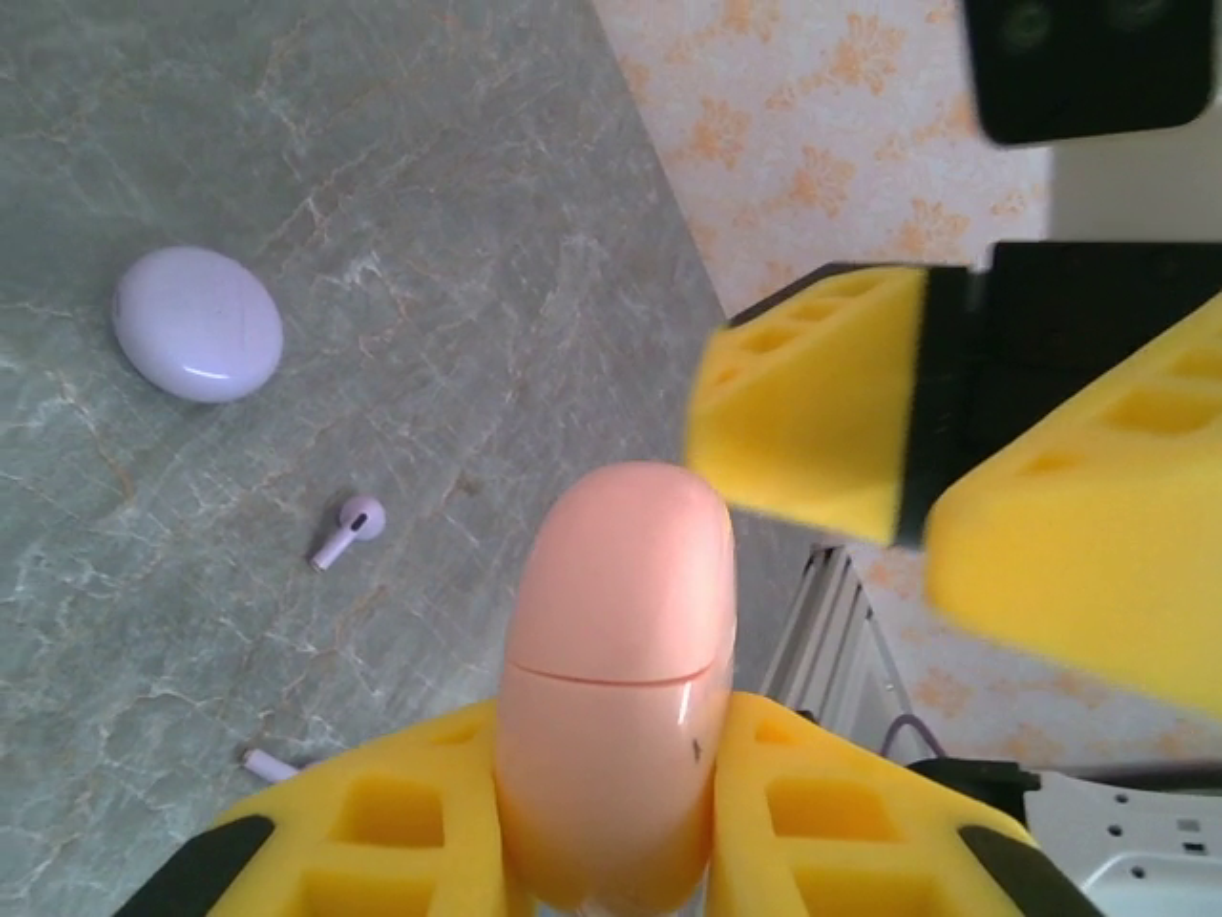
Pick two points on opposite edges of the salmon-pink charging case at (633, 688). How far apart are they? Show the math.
Physical size ≈ 2.1 cm
Edges: (505, 672), (725, 701)
Size in pixels = √((725 − 505)² + (701 − 672)²) = 222 px
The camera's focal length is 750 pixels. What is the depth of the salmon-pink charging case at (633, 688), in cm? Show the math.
Distance = focal length × physical size / size in pixels = 750 × 2.1 / 222 = 7.1 cm
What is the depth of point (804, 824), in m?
0.070
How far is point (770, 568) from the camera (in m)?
0.568
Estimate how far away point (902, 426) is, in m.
0.151
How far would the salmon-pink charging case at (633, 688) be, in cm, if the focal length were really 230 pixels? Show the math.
Distance = focal length × physical size / size in pixels = 230 × 2.1 / 222 = 2.2 cm
